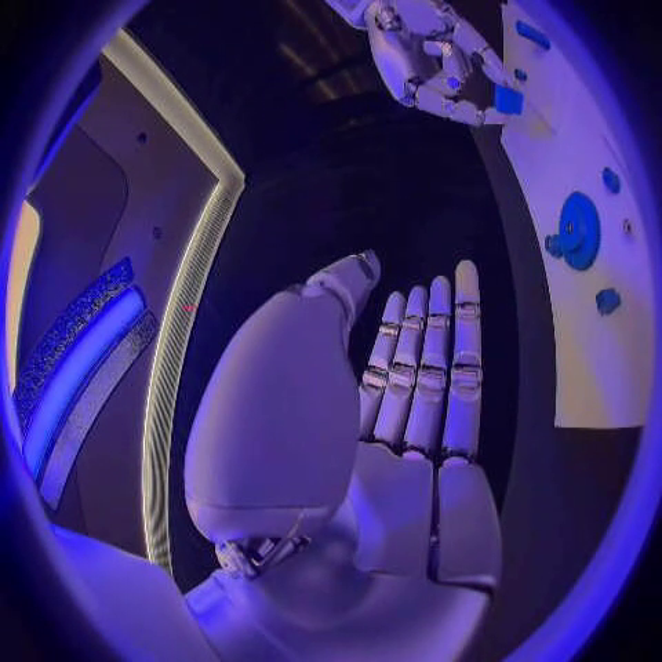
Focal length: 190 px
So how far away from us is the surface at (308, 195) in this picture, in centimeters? The camera is 110.3 cm from the surface at (308, 195).
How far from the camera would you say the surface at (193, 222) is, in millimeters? The depth is 1326 mm.
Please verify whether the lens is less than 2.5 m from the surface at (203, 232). Yes.
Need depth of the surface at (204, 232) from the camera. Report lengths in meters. About 1.393 m from the camera.
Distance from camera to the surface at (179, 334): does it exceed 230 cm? No.
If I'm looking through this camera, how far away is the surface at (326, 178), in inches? Around 42.6 in.
